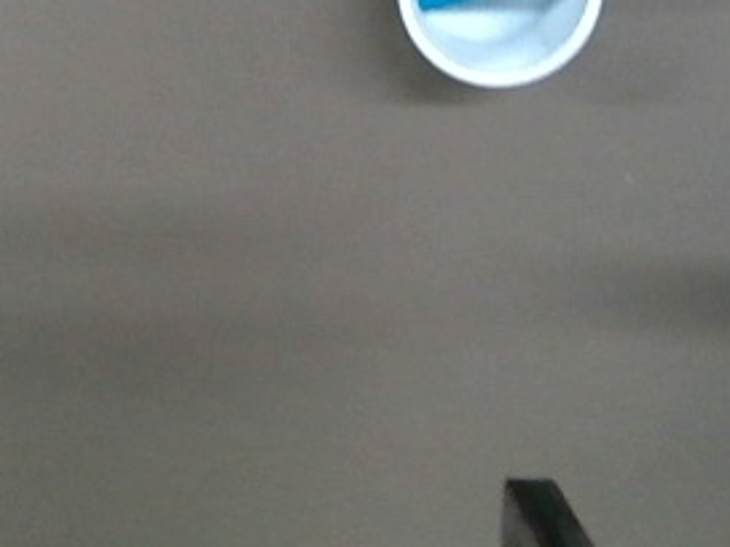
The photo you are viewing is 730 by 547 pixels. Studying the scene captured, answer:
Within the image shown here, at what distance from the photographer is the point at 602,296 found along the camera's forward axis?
61.6 cm

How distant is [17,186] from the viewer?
1.979 ft

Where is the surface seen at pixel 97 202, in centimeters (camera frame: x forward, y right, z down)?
(60.5, -15.9, -4.2)

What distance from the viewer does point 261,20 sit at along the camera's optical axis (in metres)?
0.56

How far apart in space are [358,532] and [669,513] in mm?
187

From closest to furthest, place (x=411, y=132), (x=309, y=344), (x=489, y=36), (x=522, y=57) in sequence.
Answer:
1. (x=522, y=57)
2. (x=489, y=36)
3. (x=411, y=132)
4. (x=309, y=344)

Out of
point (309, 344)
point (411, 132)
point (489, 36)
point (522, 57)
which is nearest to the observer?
point (522, 57)

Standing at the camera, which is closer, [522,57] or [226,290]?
[522,57]

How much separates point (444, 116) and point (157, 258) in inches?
7.44

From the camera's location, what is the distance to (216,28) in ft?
1.86

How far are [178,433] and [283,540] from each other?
97 mm

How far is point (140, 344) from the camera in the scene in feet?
2.09

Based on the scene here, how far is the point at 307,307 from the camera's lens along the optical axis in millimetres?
624

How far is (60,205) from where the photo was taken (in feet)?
1.99

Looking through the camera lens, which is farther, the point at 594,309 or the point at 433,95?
the point at 594,309

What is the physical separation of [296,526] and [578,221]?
26.1 cm

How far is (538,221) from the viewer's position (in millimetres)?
601

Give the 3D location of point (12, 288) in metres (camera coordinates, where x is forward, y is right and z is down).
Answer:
(0.626, -0.217, 0.010)

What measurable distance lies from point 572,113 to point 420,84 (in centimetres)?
8.5

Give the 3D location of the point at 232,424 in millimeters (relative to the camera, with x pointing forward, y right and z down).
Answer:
(653, -83, 93)

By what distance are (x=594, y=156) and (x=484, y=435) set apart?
0.18 meters

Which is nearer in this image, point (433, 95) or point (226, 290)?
point (433, 95)

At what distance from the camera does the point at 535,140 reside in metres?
0.58
